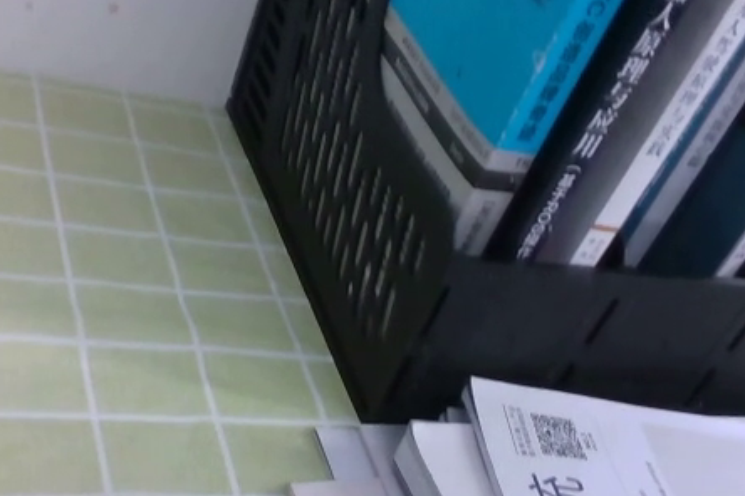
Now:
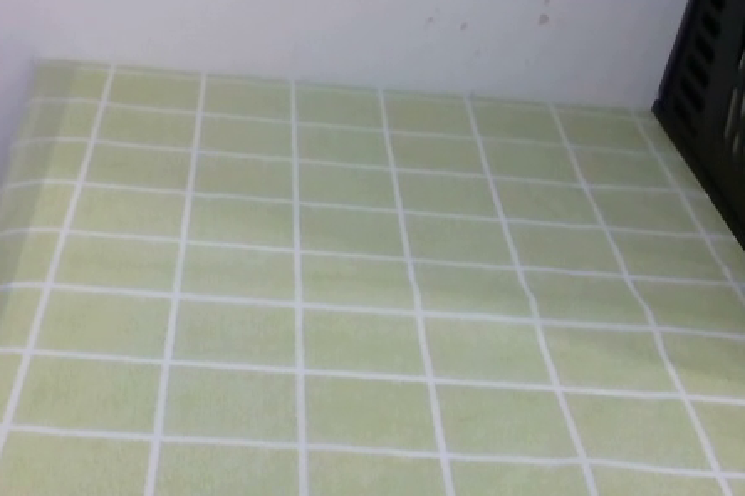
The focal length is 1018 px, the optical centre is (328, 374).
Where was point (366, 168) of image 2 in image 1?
out of view
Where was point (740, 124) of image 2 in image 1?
[293, 141]
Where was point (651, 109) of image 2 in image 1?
[225, 107]
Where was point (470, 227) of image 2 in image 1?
[23, 232]
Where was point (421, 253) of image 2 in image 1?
out of view
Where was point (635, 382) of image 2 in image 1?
[172, 407]
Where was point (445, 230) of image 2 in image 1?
out of view
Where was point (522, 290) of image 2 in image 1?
[70, 307]
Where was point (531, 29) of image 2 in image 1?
[101, 15]
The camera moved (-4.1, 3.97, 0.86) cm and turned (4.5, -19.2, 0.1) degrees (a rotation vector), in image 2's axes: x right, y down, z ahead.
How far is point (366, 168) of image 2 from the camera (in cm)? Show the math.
Same point in image 1: out of view, so can't triangulate
Depth by eye ~ 47.6 cm
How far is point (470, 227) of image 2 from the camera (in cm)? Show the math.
Same point in image 1: (23, 232)
Lens distortion: small
Without the rotation = (23, 232) rotated by (-4.5, 19.2, -0.1) degrees = (374, 318)
Disparity in x = 374 - 470 = -96 px
Pixels from centre = 374 - 328 = 46 px
Depth = (focal length * move right - pixels from centre * move ahead) / disparity = (1018 * (-4.1) - 46 * 0.86) / (-96) = (-4173.8 - 39.56) / (-96) = -4213.36 / (-96) = 43.9 cm
